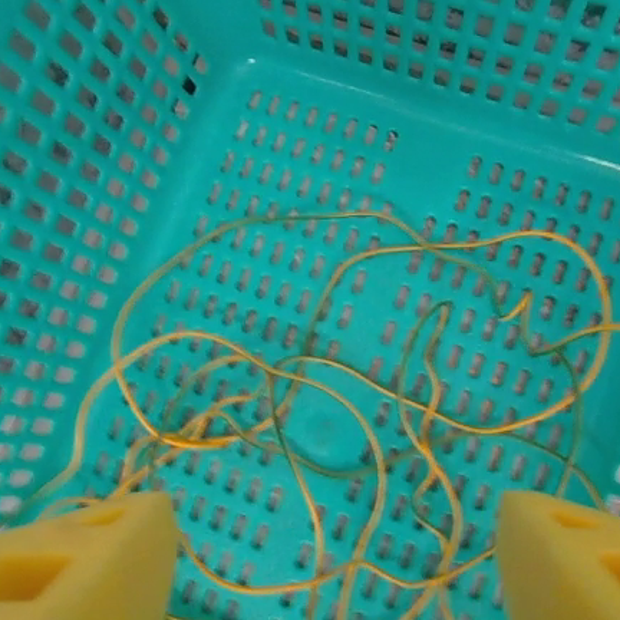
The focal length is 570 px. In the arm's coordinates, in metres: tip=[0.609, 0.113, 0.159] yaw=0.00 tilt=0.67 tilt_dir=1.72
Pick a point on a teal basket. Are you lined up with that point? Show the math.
Teal basket: at (72, 119)
Where the gripper would land if it went straight down: (373, 473)
Offset right in the image ≈ -0.095 m
Offset up in the image ≈ 0.118 m
Image right, in the arm's axes = (cos(yaw), sin(yaw)) = (cos(0.00), sin(0.00)) = (1.000, 0.000)
Image up, in the arm's axes = (-sin(yaw), cos(yaw)) = (0.000, 1.000)
Move = offset right × image right + offset up × image up = -0.095 × (1.000, 0.000) + 0.118 × (0.000, 1.000) = (-0.095, 0.118) m
Target = tip + move = (0.609, 0.113) + (-0.095, 0.118) = (0.514, 0.231) m
Distance to move = √((-0.095)² + 0.118²) = 0.151 m
Lined up (within 0.02 m)? 0.151 ≥ 0.02, so no
